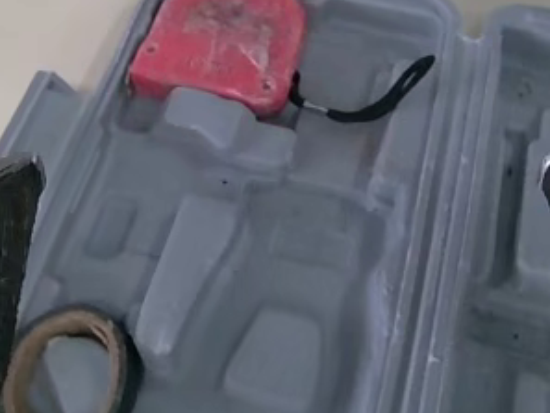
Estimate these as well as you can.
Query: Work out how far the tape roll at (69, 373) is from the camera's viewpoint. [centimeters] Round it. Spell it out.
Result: twenty-two centimetres
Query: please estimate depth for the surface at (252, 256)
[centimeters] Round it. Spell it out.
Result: twenty-four centimetres
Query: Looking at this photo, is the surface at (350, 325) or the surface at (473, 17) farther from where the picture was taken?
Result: the surface at (473, 17)
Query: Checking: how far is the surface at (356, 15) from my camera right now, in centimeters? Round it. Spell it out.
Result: twenty-eight centimetres
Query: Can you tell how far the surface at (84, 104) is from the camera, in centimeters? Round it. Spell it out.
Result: twenty-five centimetres
